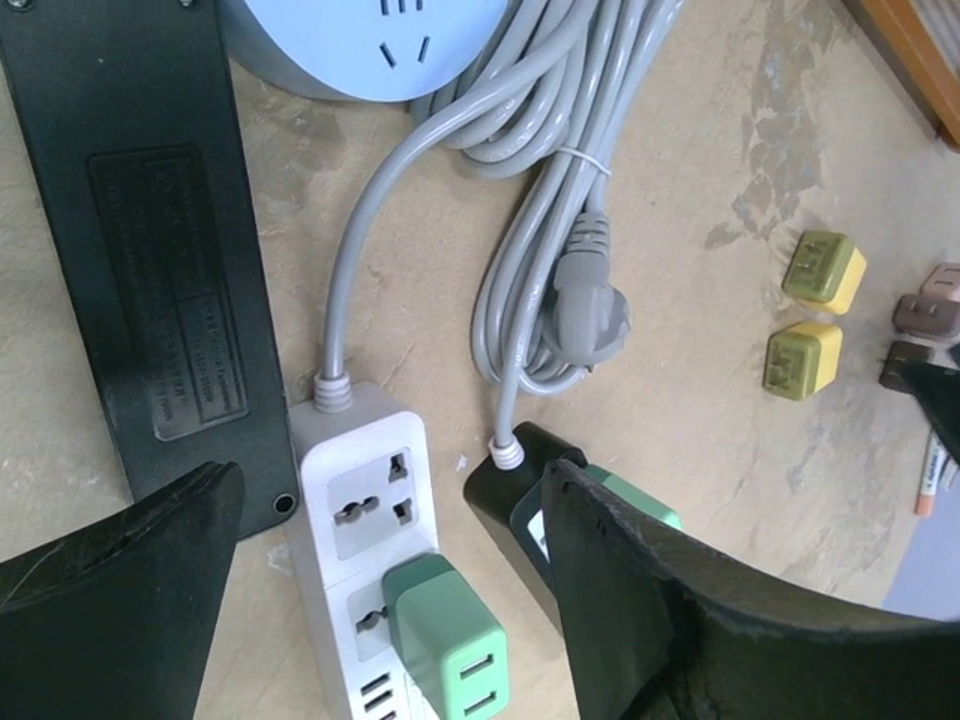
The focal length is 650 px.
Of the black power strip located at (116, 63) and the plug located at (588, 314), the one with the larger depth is the plug.
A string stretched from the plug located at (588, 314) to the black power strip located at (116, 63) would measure 17 centimeters.
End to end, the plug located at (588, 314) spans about 6 centimeters.
